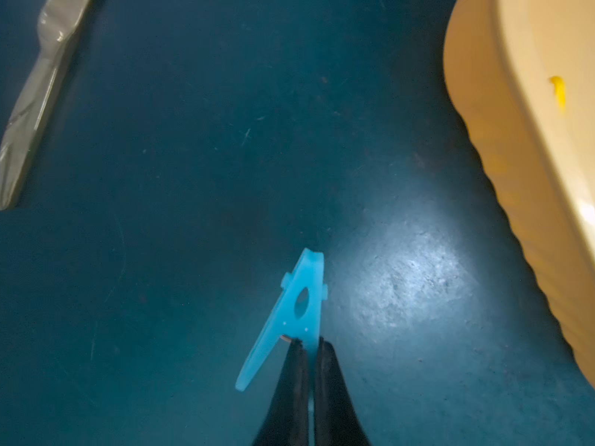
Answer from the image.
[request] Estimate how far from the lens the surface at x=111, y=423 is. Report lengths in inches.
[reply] 7.7in
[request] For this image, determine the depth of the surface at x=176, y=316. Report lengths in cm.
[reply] 16.5cm
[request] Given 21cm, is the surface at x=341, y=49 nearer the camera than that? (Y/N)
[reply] Y
